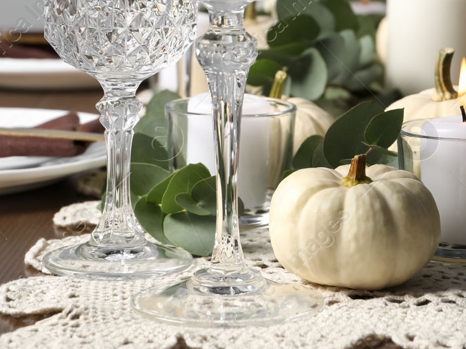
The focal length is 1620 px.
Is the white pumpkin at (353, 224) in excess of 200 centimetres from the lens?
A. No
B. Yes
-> A
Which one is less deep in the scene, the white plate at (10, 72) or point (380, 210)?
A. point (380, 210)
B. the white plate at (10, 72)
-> A
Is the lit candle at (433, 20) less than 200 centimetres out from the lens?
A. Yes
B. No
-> A
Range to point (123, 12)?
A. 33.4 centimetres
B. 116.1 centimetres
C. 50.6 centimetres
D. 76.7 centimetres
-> D
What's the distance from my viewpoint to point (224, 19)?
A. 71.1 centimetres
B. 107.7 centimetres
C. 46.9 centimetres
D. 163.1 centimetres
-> A
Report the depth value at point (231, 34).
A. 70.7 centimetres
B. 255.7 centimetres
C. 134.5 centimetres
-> A
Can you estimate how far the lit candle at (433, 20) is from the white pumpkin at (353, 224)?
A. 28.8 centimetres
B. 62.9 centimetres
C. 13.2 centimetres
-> A
